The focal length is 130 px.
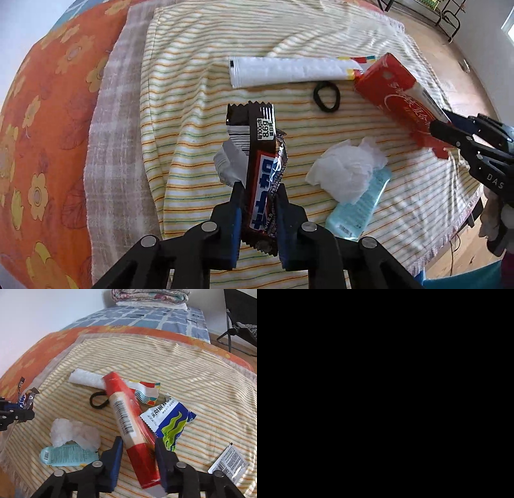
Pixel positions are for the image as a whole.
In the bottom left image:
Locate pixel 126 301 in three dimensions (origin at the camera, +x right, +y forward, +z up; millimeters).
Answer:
(-35, 1044, 919)

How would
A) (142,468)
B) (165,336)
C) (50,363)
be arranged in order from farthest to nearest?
1. (165,336)
2. (50,363)
3. (142,468)

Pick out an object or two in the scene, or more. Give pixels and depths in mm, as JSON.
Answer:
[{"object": "red box", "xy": [130, 420], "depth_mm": 130}]

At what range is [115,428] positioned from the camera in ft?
0.648

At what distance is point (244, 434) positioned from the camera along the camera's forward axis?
161 mm

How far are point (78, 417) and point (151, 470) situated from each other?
167 millimetres

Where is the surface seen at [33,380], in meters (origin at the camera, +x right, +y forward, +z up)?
(-0.300, 0.328, 0.050)

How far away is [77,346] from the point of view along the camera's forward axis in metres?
0.393

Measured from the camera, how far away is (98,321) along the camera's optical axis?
75.2cm

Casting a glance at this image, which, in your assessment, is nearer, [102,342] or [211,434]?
[211,434]

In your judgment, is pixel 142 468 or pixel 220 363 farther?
pixel 220 363

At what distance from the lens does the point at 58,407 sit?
23.7cm

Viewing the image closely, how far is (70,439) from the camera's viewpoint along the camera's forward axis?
0.165 m

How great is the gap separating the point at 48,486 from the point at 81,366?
12.00 inches

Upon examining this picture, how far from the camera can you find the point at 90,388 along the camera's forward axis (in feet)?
0.845

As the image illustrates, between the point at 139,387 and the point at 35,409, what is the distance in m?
0.237

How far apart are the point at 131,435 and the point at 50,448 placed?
153 millimetres

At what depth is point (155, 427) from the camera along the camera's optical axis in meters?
0.172
